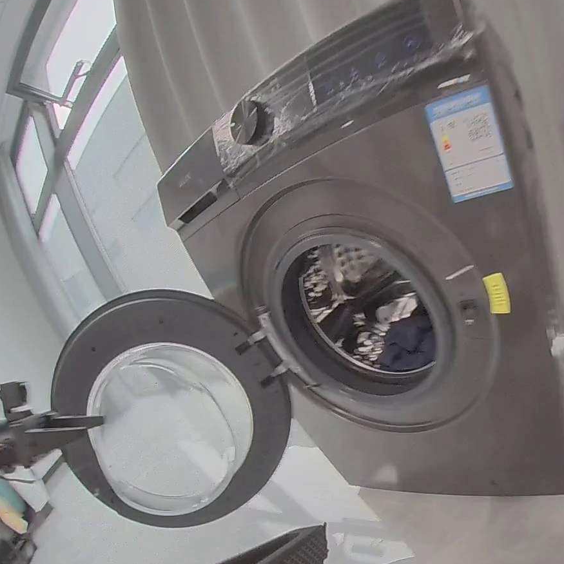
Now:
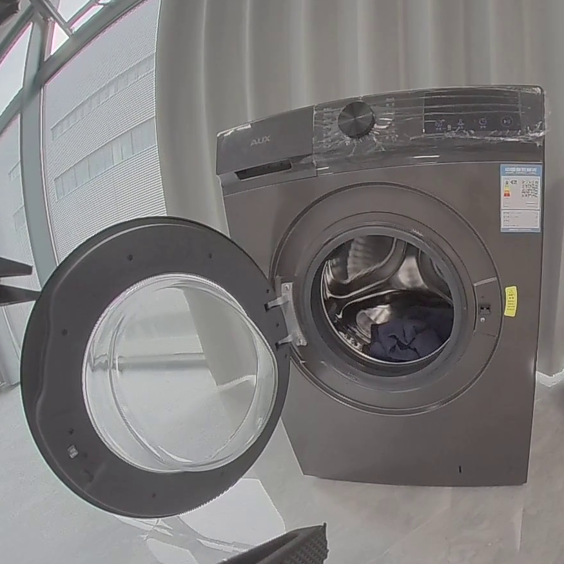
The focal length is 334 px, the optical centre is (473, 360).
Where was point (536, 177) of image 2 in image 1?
[482, 106]
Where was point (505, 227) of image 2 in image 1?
[458, 194]
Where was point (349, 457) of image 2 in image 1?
[382, 469]
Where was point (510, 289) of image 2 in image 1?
[493, 277]
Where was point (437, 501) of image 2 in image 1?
[476, 513]
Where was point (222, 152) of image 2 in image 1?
[164, 201]
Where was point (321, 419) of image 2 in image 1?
[344, 436]
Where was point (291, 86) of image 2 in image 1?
hidden
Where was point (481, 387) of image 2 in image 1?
[492, 399]
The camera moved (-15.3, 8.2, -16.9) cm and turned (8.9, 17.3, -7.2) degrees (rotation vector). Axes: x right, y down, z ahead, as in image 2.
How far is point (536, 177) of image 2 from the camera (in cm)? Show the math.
Same point in image 1: (482, 106)
Lens distortion: too large to triangulate
Depth by eye ≈ 48.6 cm
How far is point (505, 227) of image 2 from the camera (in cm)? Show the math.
Same point in image 1: (458, 194)
Lens distortion: too large to triangulate
Depth by eye ≈ 52.3 cm
